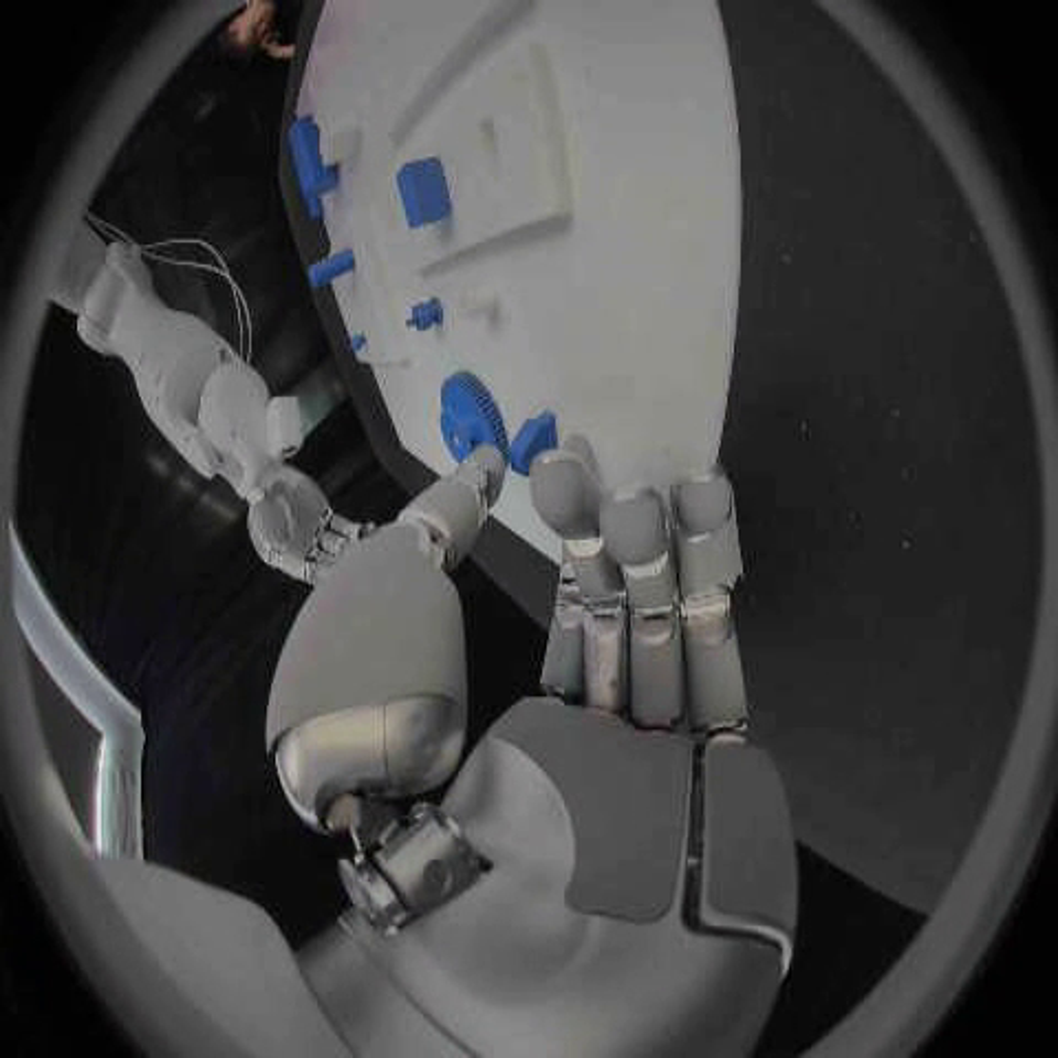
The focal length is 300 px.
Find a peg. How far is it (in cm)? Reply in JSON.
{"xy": [532, 435], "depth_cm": 13.3}
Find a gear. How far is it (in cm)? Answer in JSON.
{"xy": [468, 413], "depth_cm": 16.9}
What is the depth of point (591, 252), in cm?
8.3
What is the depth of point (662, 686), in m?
0.083
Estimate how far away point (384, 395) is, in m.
0.332
